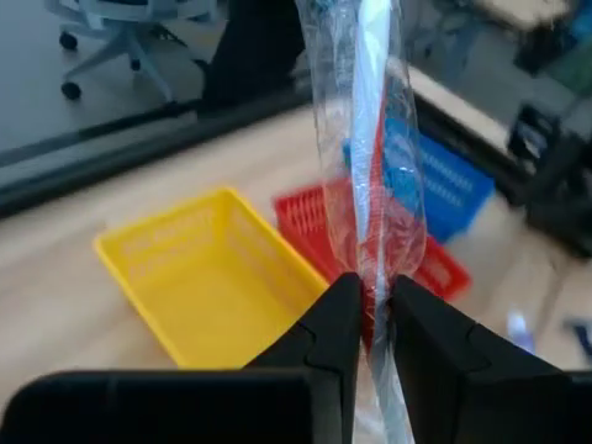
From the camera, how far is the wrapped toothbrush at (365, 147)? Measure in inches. 4.2 in
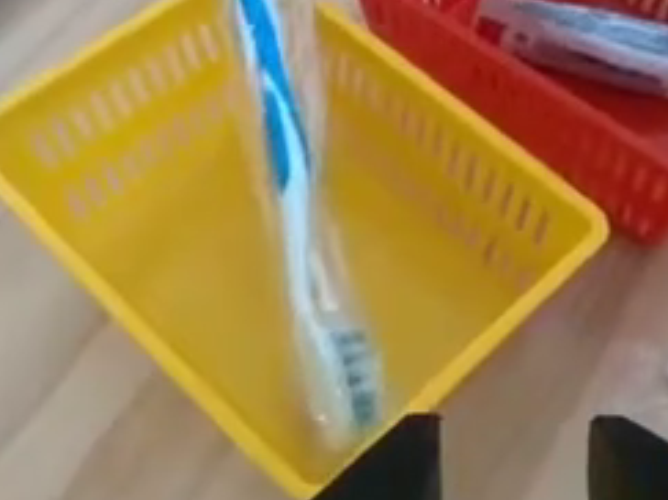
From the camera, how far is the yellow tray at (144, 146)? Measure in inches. 12.0 in
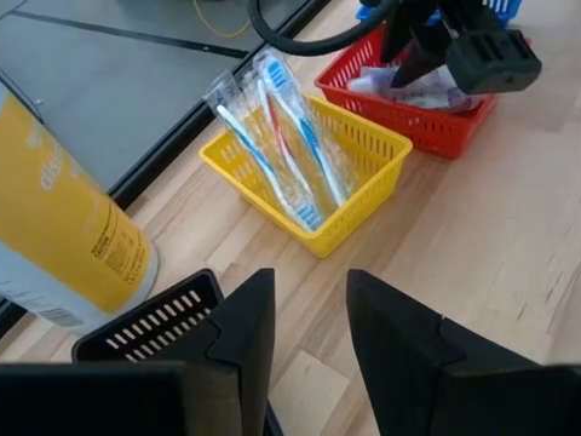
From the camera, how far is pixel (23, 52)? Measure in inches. 113.0 in
